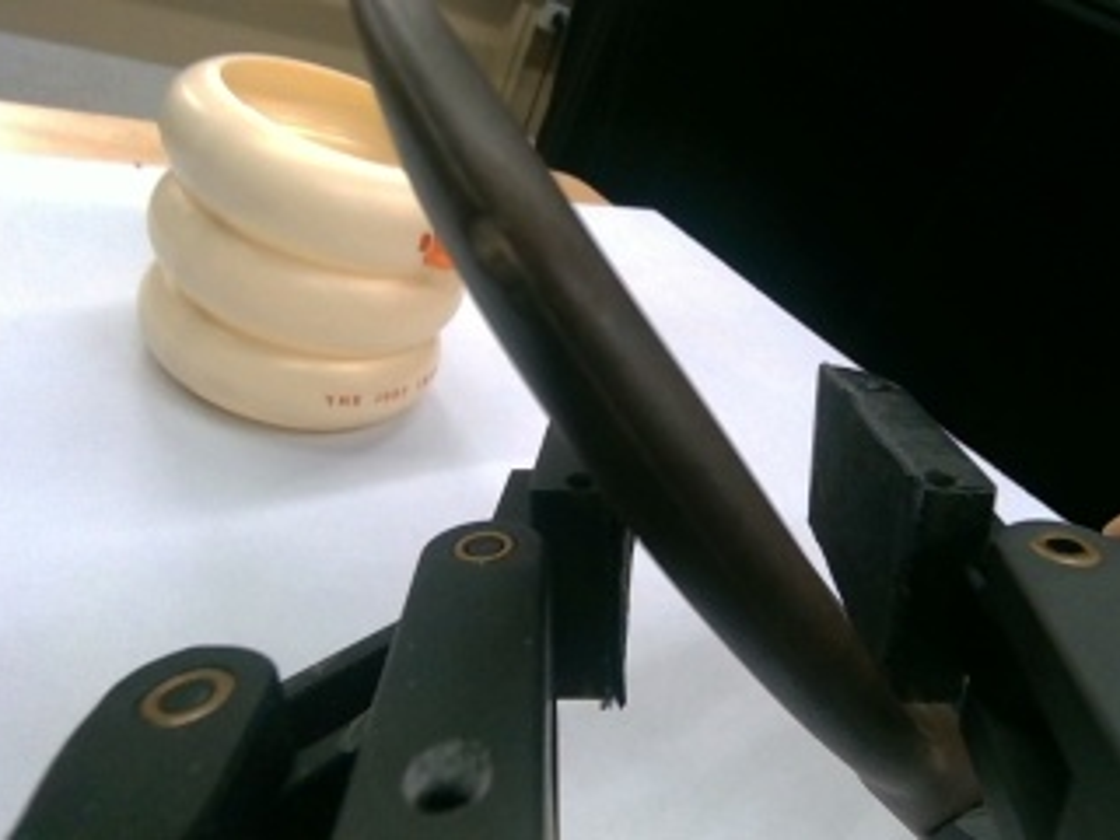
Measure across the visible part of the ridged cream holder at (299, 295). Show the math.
Physical size: about 12.8 cm
Opposite edges: (283, 426), (326, 68)
Size in pixels = sqrt((326 - 283)^2 + (426 - 68)^2) = 361 px
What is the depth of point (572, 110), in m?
1.497
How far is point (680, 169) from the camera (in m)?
1.459
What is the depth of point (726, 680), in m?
0.262
